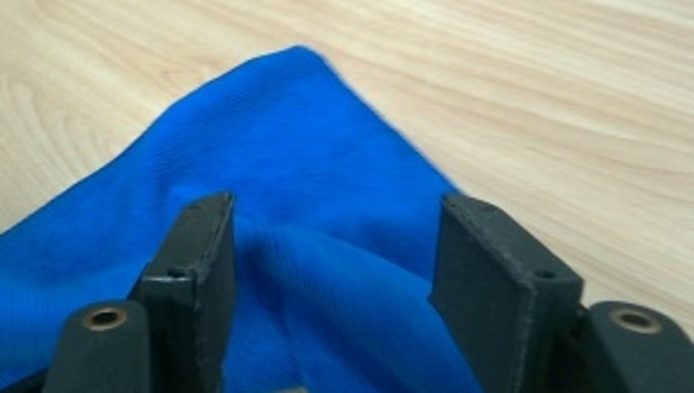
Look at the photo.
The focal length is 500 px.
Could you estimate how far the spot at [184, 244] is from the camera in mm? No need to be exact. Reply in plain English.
Estimated at 79 mm.

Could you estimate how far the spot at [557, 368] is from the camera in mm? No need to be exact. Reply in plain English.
Estimated at 74 mm.

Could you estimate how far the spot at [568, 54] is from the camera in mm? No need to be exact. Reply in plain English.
Estimated at 260 mm.

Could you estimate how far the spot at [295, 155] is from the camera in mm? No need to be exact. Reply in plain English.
Estimated at 230 mm.

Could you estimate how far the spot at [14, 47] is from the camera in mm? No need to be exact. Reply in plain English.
Estimated at 277 mm.

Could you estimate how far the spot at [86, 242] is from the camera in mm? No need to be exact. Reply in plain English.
Estimated at 206 mm.

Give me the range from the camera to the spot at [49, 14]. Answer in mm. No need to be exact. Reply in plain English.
The camera is 292 mm from the spot at [49, 14].

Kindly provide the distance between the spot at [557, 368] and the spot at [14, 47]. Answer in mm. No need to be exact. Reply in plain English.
I'd say 326 mm.

